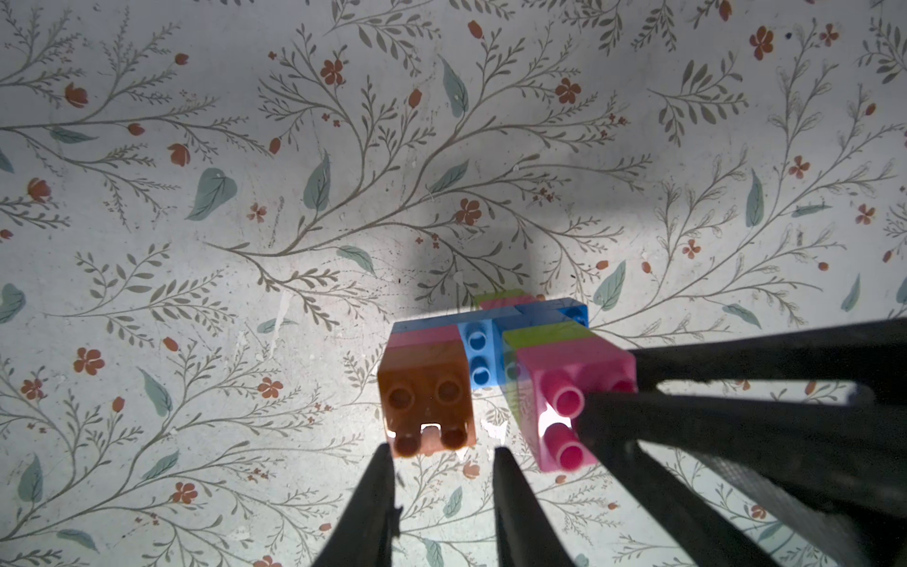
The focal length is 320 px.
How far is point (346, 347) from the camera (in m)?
0.204
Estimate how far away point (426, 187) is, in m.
0.195
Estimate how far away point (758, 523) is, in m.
0.252
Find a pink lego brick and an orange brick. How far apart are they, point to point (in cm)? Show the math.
Pink lego brick: pixel (571, 369), depth ≈ 9.4 cm
Orange brick: pixel (423, 373), depth ≈ 10.6 cm
Offset in the image plane ≈ 4.5 cm
Depth offset = 10.6 - 9.4 = 1.2 cm
Straight-line distance = sqrt(offset in the image plane^2 + depth offset^2) = sqrt(4.5^2 + 1.2^2) = 4.7 cm
